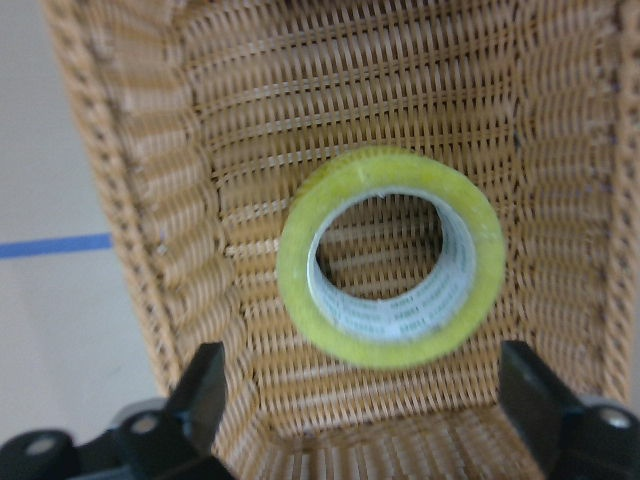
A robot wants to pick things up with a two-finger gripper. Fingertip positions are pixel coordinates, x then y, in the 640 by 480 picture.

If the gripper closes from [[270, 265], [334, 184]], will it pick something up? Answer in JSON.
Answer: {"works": false, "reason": "finger_hits_object"}

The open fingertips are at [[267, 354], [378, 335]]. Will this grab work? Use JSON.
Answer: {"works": false, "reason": "finger_hits_object"}

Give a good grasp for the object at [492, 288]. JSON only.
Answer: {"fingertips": [[407, 231], [422, 113]]}

